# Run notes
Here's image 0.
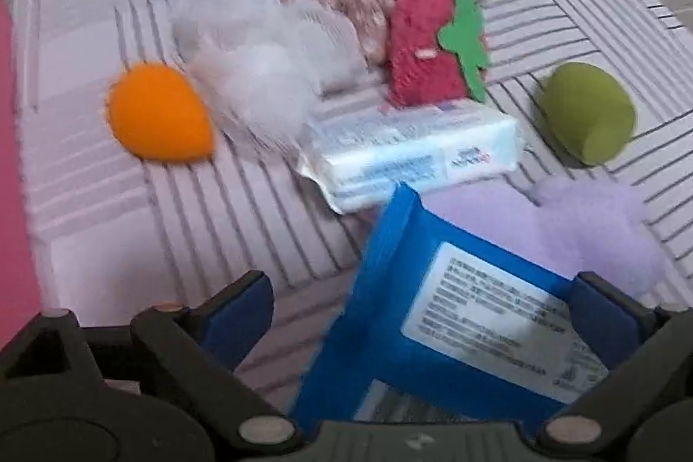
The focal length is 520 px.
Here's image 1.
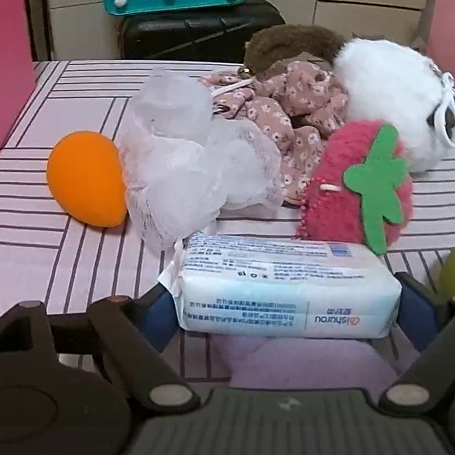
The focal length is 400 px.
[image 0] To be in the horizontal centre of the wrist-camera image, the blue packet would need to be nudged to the left.
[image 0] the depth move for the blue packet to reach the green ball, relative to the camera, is farther
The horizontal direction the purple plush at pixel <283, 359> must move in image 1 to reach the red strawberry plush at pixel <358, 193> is right.
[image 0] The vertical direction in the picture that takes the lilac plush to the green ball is up.
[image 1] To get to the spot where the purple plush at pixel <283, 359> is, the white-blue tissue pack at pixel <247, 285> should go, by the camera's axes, 1.1 centimeters right, 2.4 centimeters down and 0.3 centimeters back.
